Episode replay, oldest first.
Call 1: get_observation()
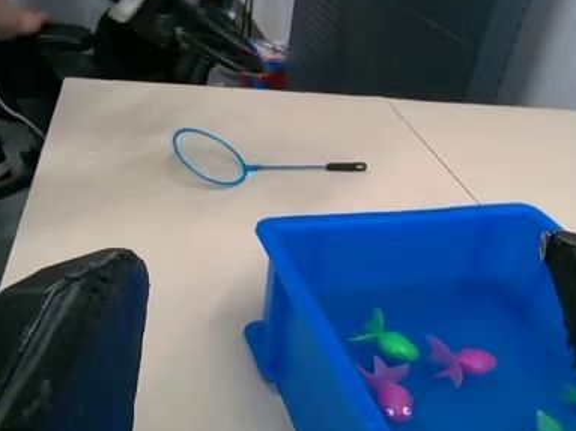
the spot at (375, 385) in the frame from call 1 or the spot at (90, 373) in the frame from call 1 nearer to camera spot at (90, 373) in the frame from call 1
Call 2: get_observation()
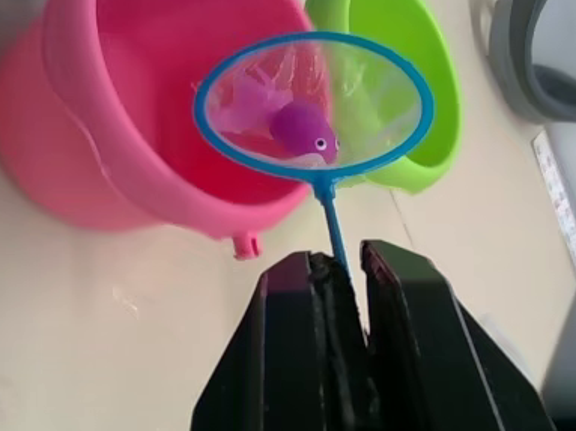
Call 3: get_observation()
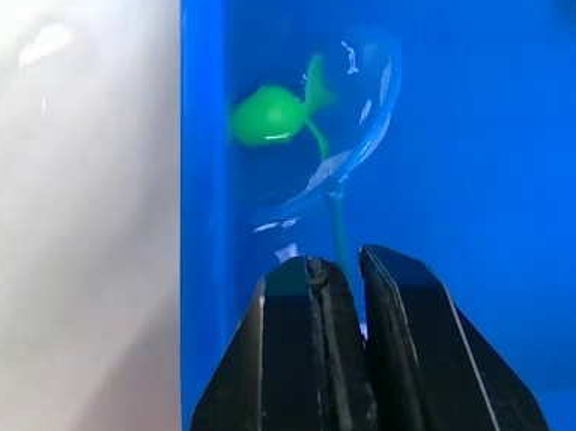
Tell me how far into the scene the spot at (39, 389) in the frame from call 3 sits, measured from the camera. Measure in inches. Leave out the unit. 7.6
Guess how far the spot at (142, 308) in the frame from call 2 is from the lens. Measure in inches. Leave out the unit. 10.0
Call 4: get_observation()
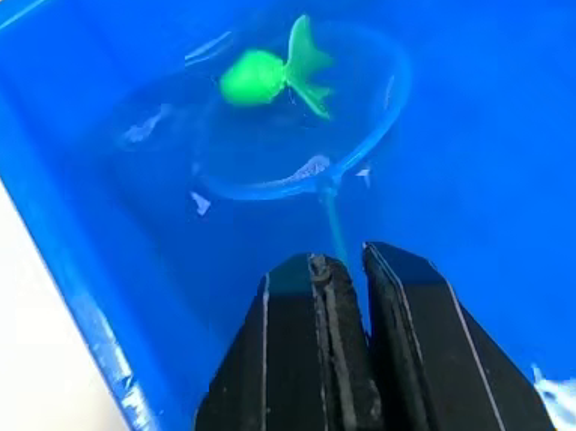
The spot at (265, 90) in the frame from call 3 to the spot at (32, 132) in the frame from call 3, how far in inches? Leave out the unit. 3.3
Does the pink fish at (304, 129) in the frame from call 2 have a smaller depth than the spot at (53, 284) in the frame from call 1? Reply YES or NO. NO
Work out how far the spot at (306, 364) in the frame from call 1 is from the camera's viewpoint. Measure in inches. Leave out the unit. 10.9
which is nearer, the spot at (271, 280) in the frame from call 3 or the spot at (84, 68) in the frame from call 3 spot at (271, 280) in the frame from call 3
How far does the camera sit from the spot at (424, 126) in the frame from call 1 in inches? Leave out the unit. 27.4
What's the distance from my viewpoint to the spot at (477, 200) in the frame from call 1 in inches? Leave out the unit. 21.5
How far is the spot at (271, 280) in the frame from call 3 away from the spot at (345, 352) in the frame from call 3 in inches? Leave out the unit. 0.6
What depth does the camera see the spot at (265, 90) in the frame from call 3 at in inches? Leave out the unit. 7.7
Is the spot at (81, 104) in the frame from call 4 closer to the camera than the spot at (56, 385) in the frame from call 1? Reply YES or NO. NO
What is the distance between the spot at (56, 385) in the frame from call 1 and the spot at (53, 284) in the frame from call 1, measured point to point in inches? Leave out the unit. 0.7
